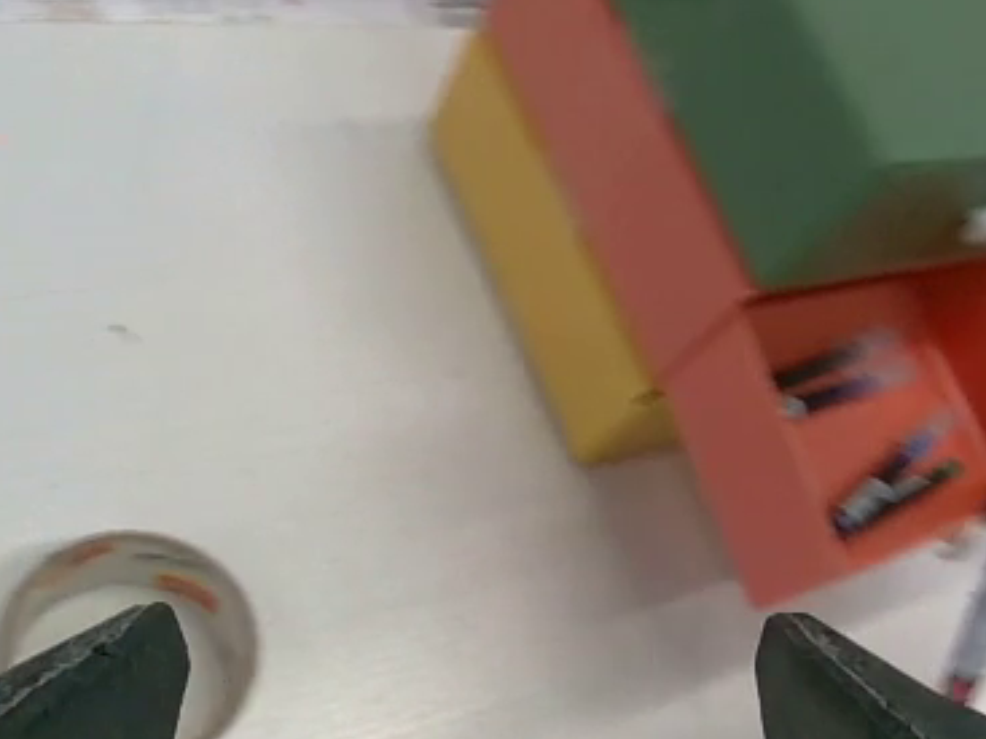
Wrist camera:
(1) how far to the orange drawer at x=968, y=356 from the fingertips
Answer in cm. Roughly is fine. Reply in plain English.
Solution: The Euclidean distance from the gripper fingertips to the orange drawer at x=968, y=356 is 44 cm.
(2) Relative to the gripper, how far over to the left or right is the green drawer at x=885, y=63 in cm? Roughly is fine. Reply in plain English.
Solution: The arm's lateral step to align the jaws with the green drawer at x=885, y=63 is 13 cm to the right.
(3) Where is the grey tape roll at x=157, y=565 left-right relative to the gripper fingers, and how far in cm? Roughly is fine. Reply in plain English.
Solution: The left/right gap between the gripper fingers and the grey tape roll at x=157, y=565 measures 12 cm to the left.
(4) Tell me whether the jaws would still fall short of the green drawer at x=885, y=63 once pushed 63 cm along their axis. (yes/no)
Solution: No.
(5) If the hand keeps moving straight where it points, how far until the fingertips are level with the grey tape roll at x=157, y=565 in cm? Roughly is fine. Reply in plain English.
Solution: Along the gripper's pointing direction, the grey tape roll at x=157, y=565 lies ahead of the fingertips by 15 cm.
